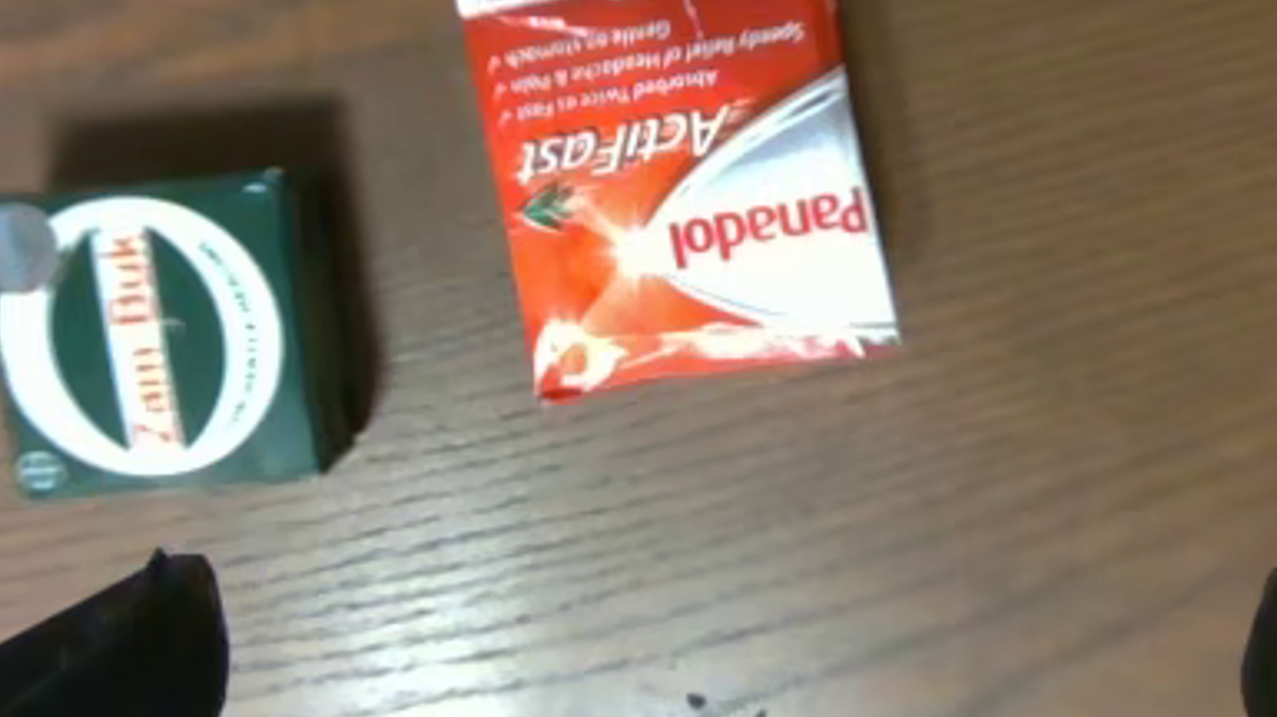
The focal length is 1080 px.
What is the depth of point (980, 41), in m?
0.228
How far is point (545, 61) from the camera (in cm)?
19.4
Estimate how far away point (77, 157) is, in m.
0.231
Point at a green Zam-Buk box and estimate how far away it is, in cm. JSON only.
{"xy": [157, 277], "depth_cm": 20.8}
